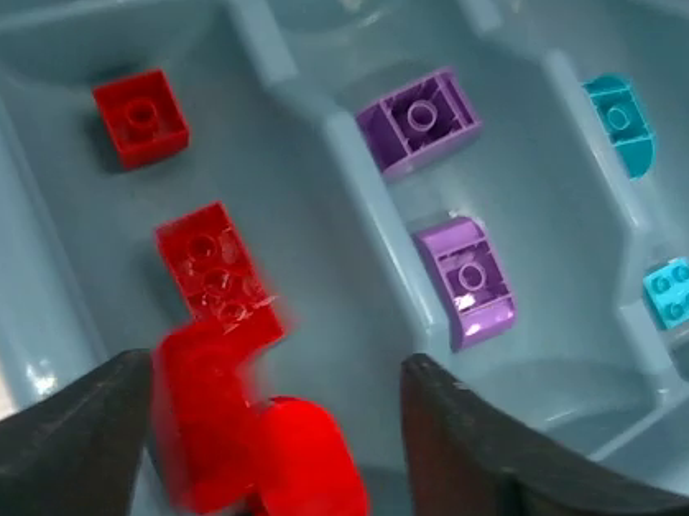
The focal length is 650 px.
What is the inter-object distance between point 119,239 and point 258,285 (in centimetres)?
6.1

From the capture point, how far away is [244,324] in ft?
0.84

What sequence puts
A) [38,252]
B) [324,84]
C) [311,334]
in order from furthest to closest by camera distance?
[324,84] > [311,334] > [38,252]

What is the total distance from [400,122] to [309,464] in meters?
0.16

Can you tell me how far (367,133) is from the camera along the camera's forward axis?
30.4 cm

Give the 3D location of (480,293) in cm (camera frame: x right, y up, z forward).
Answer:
(6.4, -1.7, 31.1)

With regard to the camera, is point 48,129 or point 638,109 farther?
point 638,109

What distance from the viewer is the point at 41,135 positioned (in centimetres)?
25.2

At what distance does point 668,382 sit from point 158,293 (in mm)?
235

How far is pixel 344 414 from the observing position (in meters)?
0.28

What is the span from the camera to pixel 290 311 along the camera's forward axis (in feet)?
0.91

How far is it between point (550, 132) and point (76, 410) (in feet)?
0.86

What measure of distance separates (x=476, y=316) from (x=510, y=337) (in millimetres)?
36

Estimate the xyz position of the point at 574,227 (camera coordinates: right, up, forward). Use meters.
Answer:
(0.108, 0.014, 0.314)

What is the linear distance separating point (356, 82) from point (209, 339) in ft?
0.54

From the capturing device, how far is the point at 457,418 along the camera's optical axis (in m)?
0.10

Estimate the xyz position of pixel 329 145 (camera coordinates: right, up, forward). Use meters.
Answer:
(-0.006, 0.042, 0.244)

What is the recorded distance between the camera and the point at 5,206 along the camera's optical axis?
6.79 inches

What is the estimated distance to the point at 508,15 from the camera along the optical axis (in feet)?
1.31

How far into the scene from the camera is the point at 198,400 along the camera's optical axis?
234 millimetres

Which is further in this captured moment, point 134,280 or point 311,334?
point 311,334

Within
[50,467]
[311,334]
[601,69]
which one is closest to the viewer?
[50,467]

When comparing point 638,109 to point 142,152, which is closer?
point 142,152
